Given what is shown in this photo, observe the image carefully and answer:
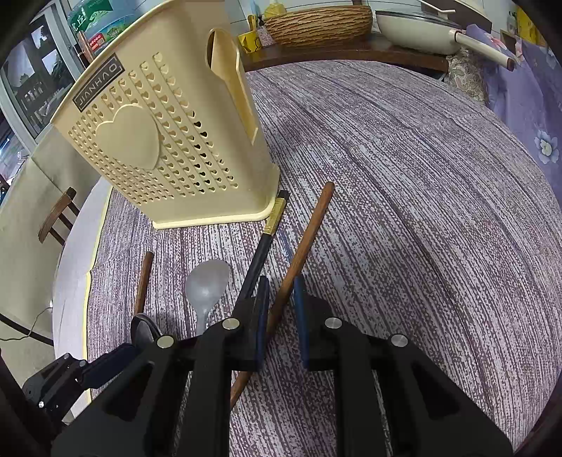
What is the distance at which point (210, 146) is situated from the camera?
110 millimetres

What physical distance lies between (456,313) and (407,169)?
119mm

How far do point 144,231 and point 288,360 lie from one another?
19.0 centimetres

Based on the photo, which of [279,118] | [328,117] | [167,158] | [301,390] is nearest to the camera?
[301,390]

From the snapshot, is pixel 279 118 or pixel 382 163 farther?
pixel 279 118

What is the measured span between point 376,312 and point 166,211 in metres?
0.177

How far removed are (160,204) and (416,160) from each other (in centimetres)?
22.7

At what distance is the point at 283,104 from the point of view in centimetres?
27.2

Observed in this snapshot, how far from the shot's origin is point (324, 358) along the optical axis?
0.211ft

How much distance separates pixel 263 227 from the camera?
0.161 m

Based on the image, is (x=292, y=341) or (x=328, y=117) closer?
(x=292, y=341)

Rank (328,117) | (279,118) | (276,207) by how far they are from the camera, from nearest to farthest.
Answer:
(276,207)
(328,117)
(279,118)

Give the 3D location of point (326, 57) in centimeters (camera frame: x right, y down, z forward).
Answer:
(12.5, -47.5, 46.1)

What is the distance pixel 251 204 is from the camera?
15.4cm

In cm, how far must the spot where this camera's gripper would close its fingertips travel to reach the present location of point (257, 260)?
2.6

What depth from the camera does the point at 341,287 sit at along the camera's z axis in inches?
4.79

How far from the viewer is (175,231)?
184 millimetres

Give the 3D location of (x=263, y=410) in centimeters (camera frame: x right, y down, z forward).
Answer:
(-1.0, 10.4, 9.0)

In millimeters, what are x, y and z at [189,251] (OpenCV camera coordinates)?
(-76, 20, 166)

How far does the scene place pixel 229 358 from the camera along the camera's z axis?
0.065m

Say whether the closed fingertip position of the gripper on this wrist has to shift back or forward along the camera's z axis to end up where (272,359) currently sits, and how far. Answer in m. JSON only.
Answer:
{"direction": "back", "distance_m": 0.022}

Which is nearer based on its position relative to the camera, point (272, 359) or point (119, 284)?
point (272, 359)

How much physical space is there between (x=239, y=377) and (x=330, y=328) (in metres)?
0.071

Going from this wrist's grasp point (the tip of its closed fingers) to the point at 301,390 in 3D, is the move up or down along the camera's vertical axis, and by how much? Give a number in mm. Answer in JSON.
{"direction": "down", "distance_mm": 52}

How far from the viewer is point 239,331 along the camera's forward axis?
2.99 inches

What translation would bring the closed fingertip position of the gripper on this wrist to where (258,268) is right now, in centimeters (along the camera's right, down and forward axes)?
(-1.6, -0.9, 1.2)

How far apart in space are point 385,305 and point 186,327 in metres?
0.131
